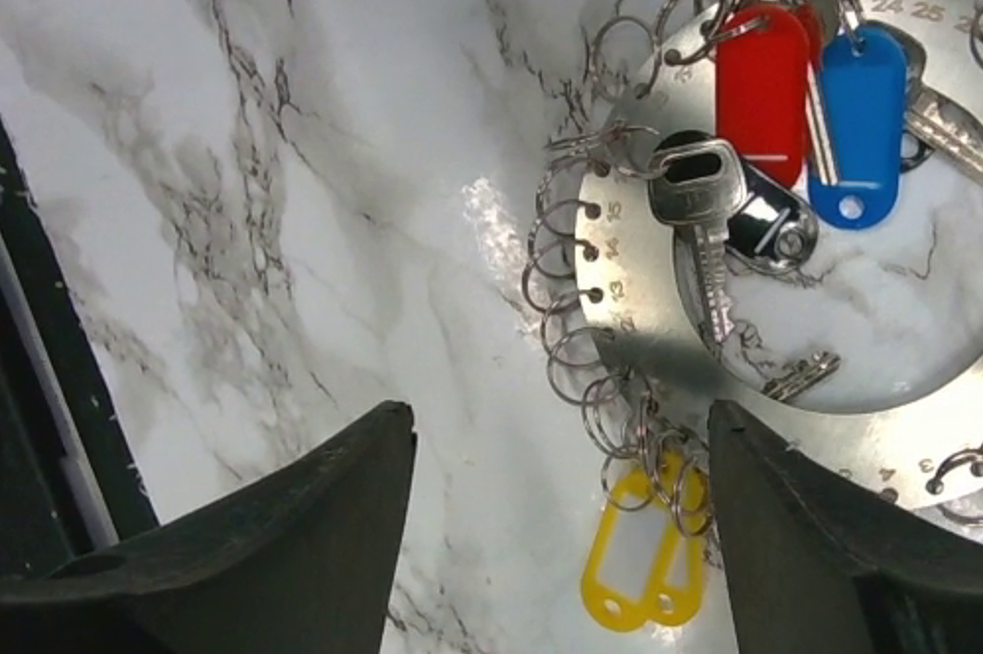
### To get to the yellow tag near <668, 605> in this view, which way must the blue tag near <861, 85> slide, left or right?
left

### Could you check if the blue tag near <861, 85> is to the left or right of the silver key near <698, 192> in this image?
right

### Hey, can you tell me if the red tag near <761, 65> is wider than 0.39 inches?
yes

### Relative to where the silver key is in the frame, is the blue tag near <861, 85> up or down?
up

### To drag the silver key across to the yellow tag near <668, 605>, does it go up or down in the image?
down

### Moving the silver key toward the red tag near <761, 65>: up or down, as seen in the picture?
up

